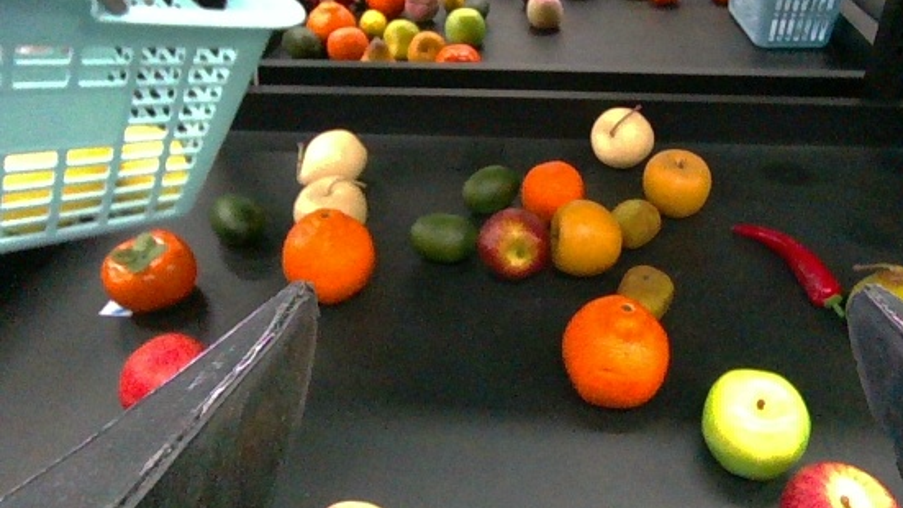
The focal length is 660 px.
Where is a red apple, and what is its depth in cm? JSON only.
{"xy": [841, 505], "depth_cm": 44.7}
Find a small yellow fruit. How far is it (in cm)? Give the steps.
Position in the image: (638, 222)
Edge pixels: (630, 198), (646, 243)
Size in pixels = √((646 − 630)² + (243 − 198)²) = 48 px
Real size ≈ 5.8 cm
Distance = focal length × real size / size in pixels = 660 × 5.8 / 48 = 79.8 cm
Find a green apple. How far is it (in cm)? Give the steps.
Position in the image: (757, 421)
Edge pixels: (757, 369), (757, 480)
Size in pixels = 480 − 369 = 111 px
Real size ≈ 8.5 cm
Distance = focal length × real size / size in pixels = 660 × 8.5 / 111 = 50.5 cm
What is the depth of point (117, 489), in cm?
6.1
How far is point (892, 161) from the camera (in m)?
0.960
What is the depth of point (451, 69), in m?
1.138
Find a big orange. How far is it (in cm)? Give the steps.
Position in the image: (613, 353)
Edge pixels: (616, 294), (616, 408)
Size in pixels = 408 − 294 = 114 px
Real size ≈ 9.9 cm
Distance = focal length × real size / size in pixels = 660 × 9.9 / 114 = 57.3 cm
